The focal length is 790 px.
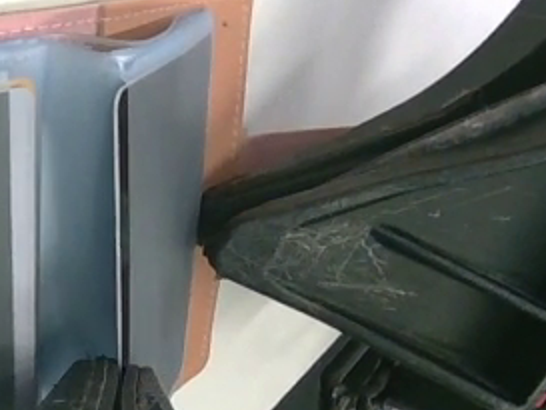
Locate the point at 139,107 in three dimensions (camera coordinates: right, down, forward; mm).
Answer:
(-23, -17, 134)

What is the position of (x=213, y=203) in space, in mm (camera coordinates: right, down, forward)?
(-15, 0, 189)

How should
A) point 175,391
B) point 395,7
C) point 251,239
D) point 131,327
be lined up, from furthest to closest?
point 395,7 → point 175,391 → point 251,239 → point 131,327

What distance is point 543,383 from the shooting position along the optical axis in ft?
0.609

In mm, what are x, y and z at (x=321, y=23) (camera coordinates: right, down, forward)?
(13, -52, 236)

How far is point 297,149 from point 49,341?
0.291 ft

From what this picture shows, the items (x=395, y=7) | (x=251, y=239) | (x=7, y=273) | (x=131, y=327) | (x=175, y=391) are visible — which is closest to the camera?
(x=7, y=273)

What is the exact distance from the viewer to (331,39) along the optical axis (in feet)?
0.807

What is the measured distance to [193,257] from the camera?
18.9cm

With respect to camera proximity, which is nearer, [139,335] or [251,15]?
[139,335]

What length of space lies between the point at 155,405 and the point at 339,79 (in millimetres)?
170

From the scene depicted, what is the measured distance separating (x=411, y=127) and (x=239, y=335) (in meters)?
0.092

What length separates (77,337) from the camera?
0.481ft

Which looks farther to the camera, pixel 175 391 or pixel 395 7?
pixel 395 7

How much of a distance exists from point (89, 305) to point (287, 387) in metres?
0.184

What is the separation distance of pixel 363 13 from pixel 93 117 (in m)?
0.154

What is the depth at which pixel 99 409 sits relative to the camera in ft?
0.361

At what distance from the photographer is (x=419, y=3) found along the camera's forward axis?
0.313 m

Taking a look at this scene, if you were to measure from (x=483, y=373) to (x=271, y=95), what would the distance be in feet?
0.295

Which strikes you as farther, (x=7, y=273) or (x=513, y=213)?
(x=513, y=213)

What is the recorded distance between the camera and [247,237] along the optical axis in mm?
174

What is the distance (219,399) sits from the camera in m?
0.255

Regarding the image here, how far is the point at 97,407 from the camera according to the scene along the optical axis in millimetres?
110
